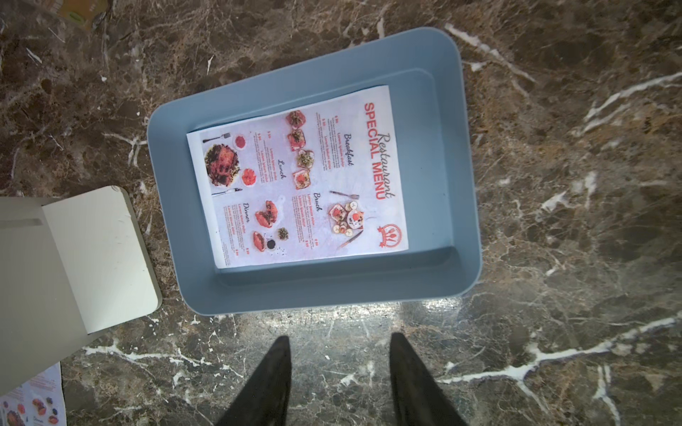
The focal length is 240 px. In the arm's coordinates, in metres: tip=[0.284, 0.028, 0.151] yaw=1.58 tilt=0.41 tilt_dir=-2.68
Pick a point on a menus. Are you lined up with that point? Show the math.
Menus: pixel (297, 172)
Spot straight below the gripper: (368, 254)
Offset right in the image ≈ -0.069 m
Offset up in the image ≈ 0.074 m
Image right, in the arm's axes = (cos(yaw), sin(yaw)) = (cos(1.58), sin(1.58)) = (-0.009, 1.000)
Image up, in the arm's axes = (-sin(yaw), cos(yaw)) = (-1.000, -0.009)
Move = offset right * image right + offset up * image up = -0.069 * (-0.009, 1.000) + 0.074 * (-1.000, -0.009) = (-0.073, -0.070) m
New position = tip + move = (0.284, 0.028) + (-0.073, -0.070) = (0.211, -0.042) m
Distance to move = sqrt((-0.073)^2 + (-0.070)^2) = 0.101 m
Lined up (within 0.02 m)? 0.101 >= 0.02, so no
